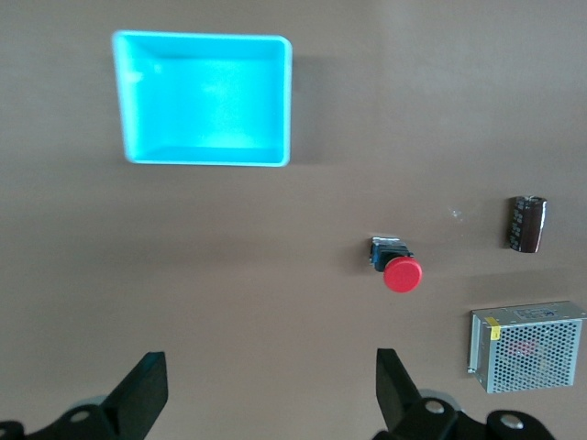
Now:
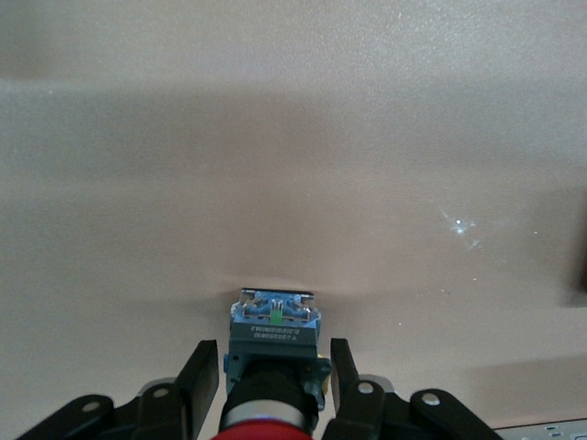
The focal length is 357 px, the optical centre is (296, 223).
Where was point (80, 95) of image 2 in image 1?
[328, 168]
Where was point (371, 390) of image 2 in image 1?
on the gripper
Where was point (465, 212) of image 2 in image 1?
[456, 208]
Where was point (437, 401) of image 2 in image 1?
on the gripper
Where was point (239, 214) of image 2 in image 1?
[374, 208]
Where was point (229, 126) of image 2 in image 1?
[374, 177]
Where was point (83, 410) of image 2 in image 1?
on the gripper
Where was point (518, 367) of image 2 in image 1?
[484, 277]
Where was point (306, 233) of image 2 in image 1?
[397, 215]
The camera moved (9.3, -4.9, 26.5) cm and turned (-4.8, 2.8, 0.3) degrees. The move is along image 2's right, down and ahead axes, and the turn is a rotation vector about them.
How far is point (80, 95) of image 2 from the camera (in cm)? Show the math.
In image 1: (328, 168)
Lens distortion: small
With the camera's turn undone = (328, 168) rotated by (4.8, -2.8, -0.3) degrees = (310, 137)
Parallax in x = 310 - 80 = 230 px
Pixels from centre = 310 - 296 = 14 px
Depth = (focal length × move right - pixels from centre × move ahead) / parallax = (357 × 9.3 - 14 × 26.5) / 230 = (3320.1 - 371) / 230 = 2949.1 / 230 = 12.8 cm
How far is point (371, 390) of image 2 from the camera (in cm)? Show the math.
In image 1: it moves with the camera, so can't triangulate
Depth by eye ≈ 11.3 cm
